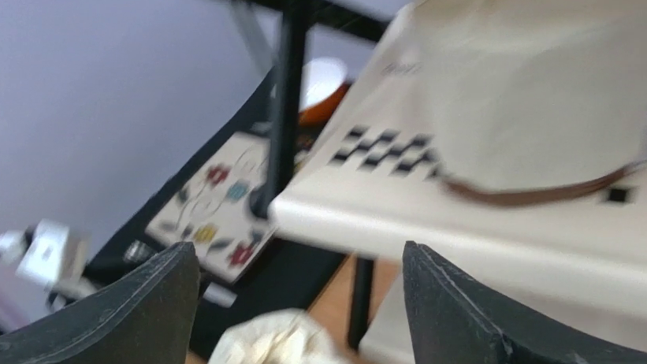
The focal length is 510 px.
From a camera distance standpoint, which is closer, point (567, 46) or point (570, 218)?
point (567, 46)

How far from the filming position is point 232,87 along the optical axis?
929mm

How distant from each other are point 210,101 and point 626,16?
0.770m

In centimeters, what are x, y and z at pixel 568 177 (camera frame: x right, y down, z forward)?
(12.3, -0.2, 26.0)

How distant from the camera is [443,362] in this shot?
0.340ft

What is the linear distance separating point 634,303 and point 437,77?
5.45 inches

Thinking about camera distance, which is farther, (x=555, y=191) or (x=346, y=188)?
(x=346, y=188)

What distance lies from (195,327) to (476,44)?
0.479 metres

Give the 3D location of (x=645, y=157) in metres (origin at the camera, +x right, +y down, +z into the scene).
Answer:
(0.170, -0.013, 0.276)

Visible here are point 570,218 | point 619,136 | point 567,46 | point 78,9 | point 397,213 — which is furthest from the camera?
point 78,9

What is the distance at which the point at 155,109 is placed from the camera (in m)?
0.817

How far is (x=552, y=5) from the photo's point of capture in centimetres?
20.4

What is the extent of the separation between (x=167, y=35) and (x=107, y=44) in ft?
0.337

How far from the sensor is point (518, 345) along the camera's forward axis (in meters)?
0.074

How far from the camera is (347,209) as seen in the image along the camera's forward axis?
1.064ft

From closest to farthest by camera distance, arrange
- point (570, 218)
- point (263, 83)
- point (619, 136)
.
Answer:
point (619, 136) → point (570, 218) → point (263, 83)

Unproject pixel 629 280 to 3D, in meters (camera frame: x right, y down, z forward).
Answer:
(0.139, 0.045, 0.235)

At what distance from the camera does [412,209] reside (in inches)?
12.11

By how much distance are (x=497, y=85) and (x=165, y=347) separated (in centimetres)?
17.6

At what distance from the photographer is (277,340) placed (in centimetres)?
40.3

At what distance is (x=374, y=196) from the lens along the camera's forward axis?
0.326 meters

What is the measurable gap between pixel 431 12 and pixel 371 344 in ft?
1.087

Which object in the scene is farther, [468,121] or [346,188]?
[346,188]
